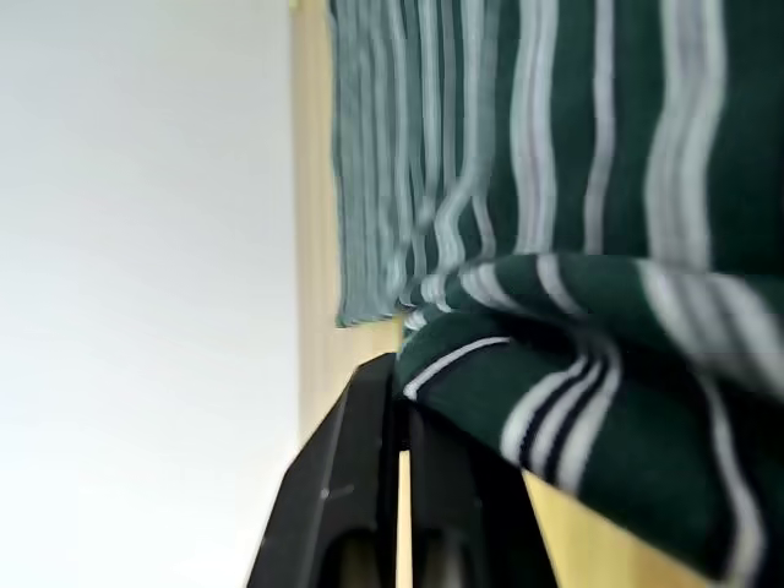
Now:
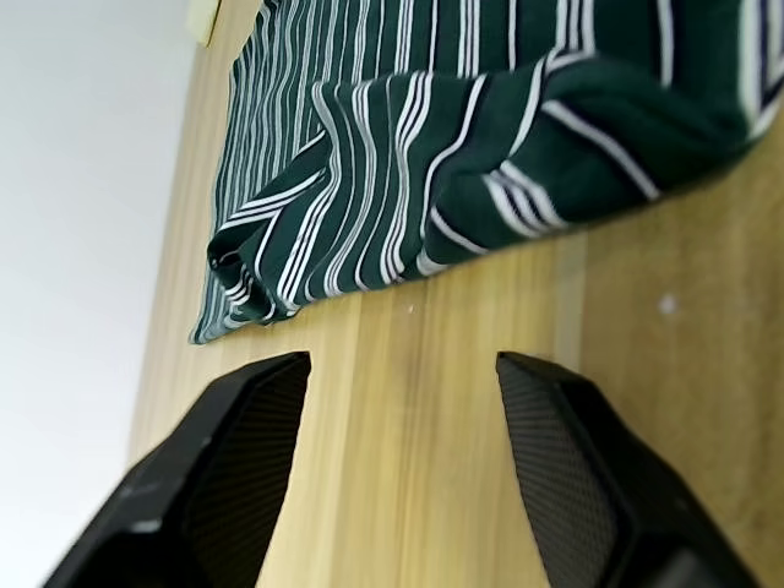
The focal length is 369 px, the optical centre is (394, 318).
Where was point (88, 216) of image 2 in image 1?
[265, 219]
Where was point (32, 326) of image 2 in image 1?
[238, 323]
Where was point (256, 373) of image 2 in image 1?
on the gripper
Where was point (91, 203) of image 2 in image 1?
[265, 208]
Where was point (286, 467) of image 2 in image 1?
on the gripper
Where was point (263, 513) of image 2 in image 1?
on the gripper
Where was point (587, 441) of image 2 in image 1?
on the gripper
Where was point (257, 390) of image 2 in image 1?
on the gripper
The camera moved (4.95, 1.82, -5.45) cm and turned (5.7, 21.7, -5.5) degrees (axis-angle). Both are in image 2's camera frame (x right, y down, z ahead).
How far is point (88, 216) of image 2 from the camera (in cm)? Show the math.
Match in image 1: (265, 219)
Lens distortion: small
Corrected for the turn = (265, 219) rotated by (-5.7, -21.7, 5.5) degrees = (93, 217)
Parallax in x = 93 - 88 = 5 px, too small to triangulate
Estimated depth ~ 59.5 cm
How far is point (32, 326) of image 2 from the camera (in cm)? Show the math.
Match in image 1: (238, 323)
Lens distortion: small
Corrected for the turn = (238, 323) rotated by (-5.7, -21.7, 5.5) degrees = (27, 340)
Parallax in y = 340 - 326 = 14 px
Pixels from centre = 340 - 318 = 22 px
Depth = (focal length * move down - pixels from centre * move ahead) / parallax = (369 * 1.82 - 22 * (-5.45)) / 14 = (671.58 - (-119.9)) / 14 = 791.48 / 14 = 56.5 cm
